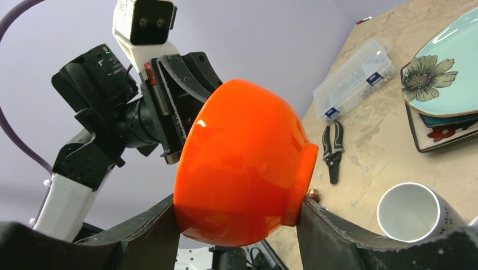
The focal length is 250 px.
In an upside-down mirrored copy of this picture, flipped only top to bottom, which half holds the part of the teal plate seen at 440,76: left or right?
Right.

Would cropping away the right half of this picture keep the part of the square flower-patterned plate seen at 432,138 in view?
No.

